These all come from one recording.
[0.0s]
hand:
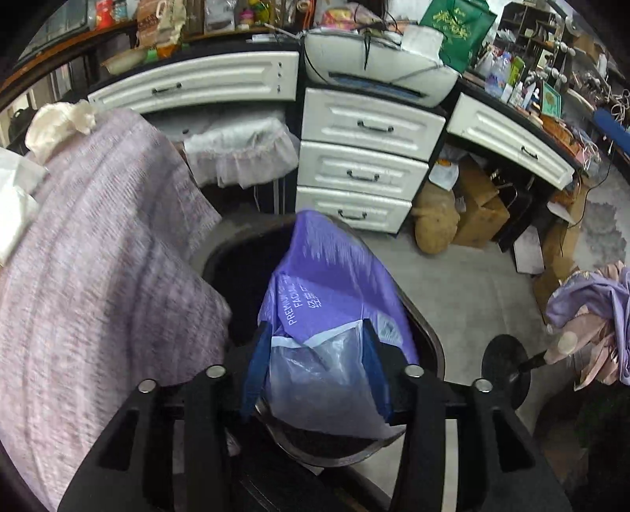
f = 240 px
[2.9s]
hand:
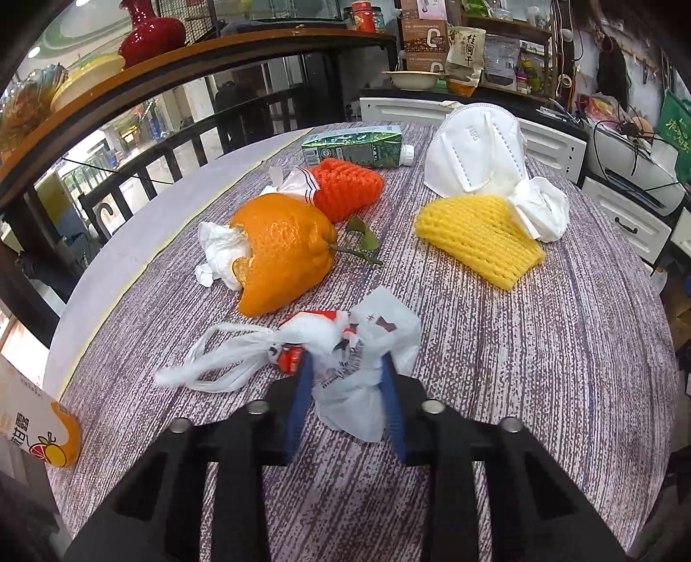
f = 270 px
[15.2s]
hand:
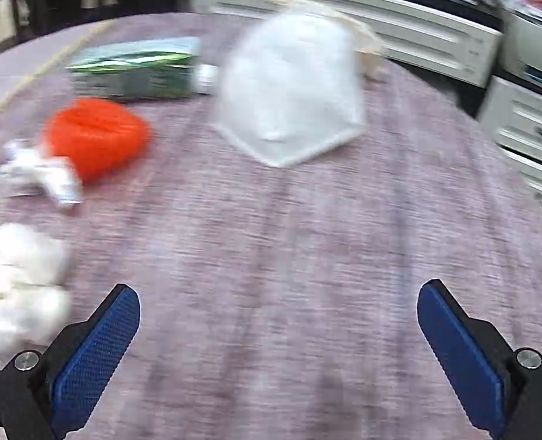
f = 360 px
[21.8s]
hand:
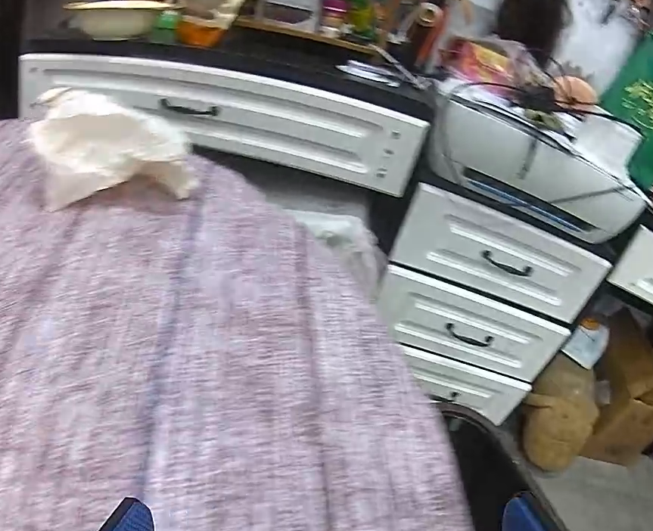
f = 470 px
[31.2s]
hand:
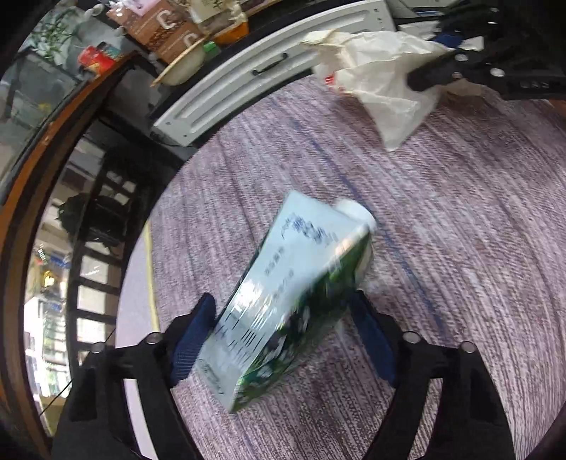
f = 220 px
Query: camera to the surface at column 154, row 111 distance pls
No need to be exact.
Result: 52cm.
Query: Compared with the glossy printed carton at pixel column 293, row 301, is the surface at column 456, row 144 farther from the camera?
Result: yes
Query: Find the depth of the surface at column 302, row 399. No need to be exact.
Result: I'd say 10cm.
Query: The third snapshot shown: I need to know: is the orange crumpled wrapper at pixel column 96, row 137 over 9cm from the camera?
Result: yes
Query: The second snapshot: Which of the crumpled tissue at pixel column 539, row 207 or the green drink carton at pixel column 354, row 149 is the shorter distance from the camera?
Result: That's the crumpled tissue.
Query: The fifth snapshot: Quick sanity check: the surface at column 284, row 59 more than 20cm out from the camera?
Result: yes
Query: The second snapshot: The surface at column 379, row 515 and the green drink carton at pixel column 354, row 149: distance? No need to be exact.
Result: ~32cm
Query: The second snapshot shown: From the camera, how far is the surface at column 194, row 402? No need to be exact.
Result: I'd say 13cm.
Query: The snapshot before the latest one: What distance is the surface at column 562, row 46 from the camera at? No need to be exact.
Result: Close to 97cm.
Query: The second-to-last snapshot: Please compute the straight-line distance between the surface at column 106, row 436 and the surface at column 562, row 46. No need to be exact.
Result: About 122cm.
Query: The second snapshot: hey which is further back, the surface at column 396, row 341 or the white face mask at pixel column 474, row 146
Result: The white face mask at pixel column 474, row 146, by depth.
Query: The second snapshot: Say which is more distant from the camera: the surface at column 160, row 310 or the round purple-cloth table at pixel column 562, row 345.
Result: The surface at column 160, row 310 is the farther one.
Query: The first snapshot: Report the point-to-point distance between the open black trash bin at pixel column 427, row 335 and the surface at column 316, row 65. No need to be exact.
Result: Approximately 63cm.
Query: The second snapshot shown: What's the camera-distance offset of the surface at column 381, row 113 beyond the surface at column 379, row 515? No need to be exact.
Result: It's 69cm farther away.
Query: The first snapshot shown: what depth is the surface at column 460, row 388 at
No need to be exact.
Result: Looks like 7cm.
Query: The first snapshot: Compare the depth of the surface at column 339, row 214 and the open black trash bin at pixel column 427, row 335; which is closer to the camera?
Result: The open black trash bin at pixel column 427, row 335, it seems.
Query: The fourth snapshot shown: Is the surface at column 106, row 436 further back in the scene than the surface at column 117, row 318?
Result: no
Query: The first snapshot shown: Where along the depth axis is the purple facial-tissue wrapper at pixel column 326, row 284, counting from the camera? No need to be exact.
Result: I'd say 14cm.
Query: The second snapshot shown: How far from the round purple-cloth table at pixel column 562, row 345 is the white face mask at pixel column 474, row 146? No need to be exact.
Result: Roughly 19cm.
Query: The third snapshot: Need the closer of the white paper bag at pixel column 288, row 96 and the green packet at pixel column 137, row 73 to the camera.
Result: The white paper bag, it seems.
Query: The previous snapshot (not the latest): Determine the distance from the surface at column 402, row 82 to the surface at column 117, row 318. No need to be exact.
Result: About 72cm apart.
